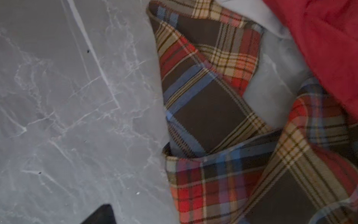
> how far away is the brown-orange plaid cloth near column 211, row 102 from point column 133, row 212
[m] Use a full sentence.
Measured in 3D, the distance from point column 133, row 212 to the brown-orange plaid cloth near column 211, row 102 is 0.096 m.
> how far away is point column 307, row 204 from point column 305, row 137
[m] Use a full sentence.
Measured in 3D, the distance from point column 305, row 137 to point column 307, row 204 is 0.047 m.
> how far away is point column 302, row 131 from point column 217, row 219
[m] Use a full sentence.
Measured in 3D, the distance from point column 217, row 219 to point column 302, row 131 is 0.089 m.
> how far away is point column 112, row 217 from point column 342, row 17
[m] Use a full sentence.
Measured in 3D, the distance from point column 342, row 17 to point column 112, row 217 is 0.198 m.
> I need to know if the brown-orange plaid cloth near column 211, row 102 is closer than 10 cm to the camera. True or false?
false
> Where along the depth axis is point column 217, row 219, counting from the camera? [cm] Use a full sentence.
Point column 217, row 219 lies at roughly 20.1 cm from the camera.
